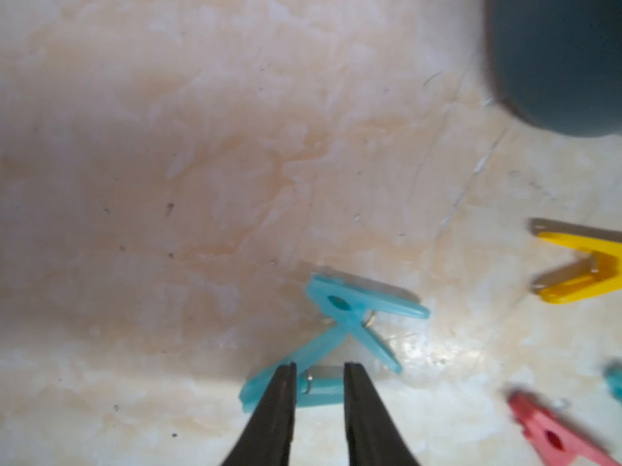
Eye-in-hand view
depth reading for the spot at pixel (111, 177) (centimetres): 13.0
camera-to-spot at pixel (175, 277) distance (centimetres): 13.1
distance from camera to the spot at pixel (120, 271) (centimetres): 13.2
the spot at pixel (84, 395) camera depth (centimetres): 13.5
3D distance between the spot at pixel (175, 277) and the spot at pixel (407, 436) (centimetres): 13.5
